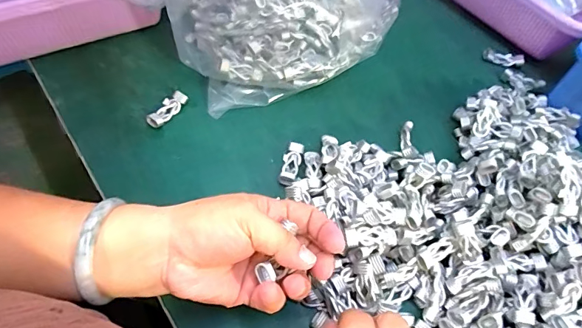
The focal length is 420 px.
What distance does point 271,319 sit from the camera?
32.4 cm

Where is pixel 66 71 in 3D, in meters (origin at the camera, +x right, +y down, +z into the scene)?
(-0.229, -0.095, 0.424)

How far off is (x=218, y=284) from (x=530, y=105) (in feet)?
1.287

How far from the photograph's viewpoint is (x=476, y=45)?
51.5 cm

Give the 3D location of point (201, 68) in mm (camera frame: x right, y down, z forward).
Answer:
(-92, -98, 428)

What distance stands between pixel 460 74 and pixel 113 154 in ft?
1.267

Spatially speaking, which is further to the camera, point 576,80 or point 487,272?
point 576,80

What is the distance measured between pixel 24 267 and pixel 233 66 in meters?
0.248

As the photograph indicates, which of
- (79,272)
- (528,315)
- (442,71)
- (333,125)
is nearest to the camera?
(79,272)

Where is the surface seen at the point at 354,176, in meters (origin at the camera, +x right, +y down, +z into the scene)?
(0.056, 0.011, 0.363)

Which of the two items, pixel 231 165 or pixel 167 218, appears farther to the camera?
pixel 231 165

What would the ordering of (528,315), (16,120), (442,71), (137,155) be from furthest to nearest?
(16,120) → (442,71) → (137,155) → (528,315)

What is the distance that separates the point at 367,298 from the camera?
32.0cm

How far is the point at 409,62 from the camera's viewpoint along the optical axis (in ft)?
1.571

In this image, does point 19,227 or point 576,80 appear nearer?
point 19,227

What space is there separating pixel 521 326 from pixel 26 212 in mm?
356

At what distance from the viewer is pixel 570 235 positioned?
12.71 inches

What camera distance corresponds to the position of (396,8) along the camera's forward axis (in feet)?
1.673

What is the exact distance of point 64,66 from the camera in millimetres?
426

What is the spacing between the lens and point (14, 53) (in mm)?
403

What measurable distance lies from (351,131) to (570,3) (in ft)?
1.173

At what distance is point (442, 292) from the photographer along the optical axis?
1.067ft

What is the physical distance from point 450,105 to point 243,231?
1.013 ft
